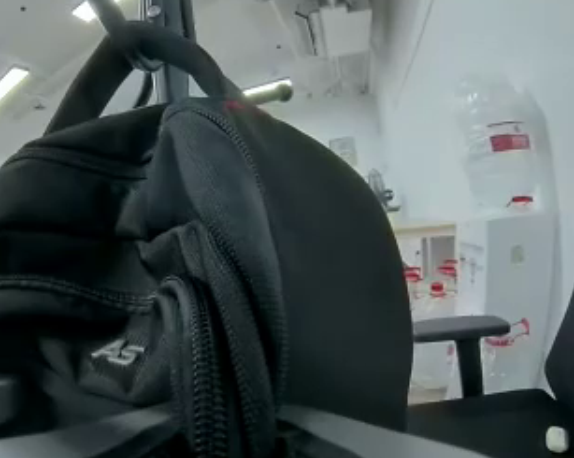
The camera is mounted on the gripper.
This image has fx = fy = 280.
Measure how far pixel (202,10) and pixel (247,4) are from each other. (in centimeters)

roughly 48.7 centimeters

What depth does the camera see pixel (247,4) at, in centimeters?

The depth is 271.9 centimeters.

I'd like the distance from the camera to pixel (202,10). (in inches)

Looks like 104.1 inches.

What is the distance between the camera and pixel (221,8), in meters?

It's 2.681 meters away.

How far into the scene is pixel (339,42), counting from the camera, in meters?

It's about 2.949 meters away.

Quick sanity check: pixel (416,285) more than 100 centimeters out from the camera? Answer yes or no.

Yes.

